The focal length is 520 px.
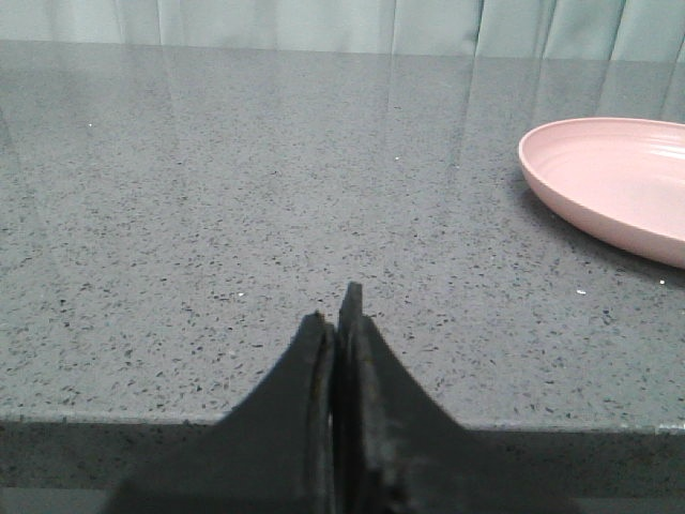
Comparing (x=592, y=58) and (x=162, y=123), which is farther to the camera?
(x=592, y=58)

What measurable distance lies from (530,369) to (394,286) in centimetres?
7.1

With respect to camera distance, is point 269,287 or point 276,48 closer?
point 269,287

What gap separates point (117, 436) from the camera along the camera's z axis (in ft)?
0.582

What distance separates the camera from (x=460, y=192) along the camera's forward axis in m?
0.339

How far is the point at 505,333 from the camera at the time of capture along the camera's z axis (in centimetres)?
21.9

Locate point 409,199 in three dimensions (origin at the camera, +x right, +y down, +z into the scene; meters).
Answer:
(0.041, -0.021, 0.328)

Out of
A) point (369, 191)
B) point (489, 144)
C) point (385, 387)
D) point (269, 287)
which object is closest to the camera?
point (385, 387)

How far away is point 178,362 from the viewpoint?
0.200m

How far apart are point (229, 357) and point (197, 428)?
0.032 metres

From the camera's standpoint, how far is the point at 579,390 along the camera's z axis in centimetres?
19.2

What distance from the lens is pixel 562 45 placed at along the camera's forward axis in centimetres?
73.6

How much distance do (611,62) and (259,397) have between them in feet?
2.591

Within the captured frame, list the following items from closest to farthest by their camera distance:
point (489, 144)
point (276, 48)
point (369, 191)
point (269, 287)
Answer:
point (269, 287) → point (369, 191) → point (489, 144) → point (276, 48)

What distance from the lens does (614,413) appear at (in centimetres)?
18.3

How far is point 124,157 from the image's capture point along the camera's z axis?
14.79 inches

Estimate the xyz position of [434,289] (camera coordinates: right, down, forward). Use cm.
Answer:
(4.2, 2.6, 24.5)

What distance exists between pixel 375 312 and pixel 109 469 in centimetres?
11.5

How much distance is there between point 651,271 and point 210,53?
609 mm

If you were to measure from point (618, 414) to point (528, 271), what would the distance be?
0.089m

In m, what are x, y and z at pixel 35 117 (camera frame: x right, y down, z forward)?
(-0.262, -0.099, 0.450)

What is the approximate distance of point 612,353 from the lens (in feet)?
0.689
